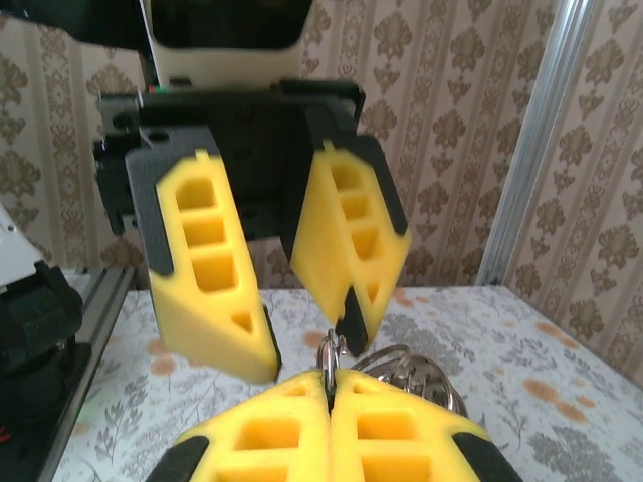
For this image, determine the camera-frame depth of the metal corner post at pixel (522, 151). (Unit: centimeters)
approximately 76.5 centimeters
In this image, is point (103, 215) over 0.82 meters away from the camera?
no
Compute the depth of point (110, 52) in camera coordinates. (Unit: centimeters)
approximately 55.2 centimeters
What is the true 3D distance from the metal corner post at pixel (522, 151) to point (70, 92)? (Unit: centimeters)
approximately 78.4 centimeters
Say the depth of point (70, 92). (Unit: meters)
approximately 0.559 meters
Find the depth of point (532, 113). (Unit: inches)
approximately 29.2 inches
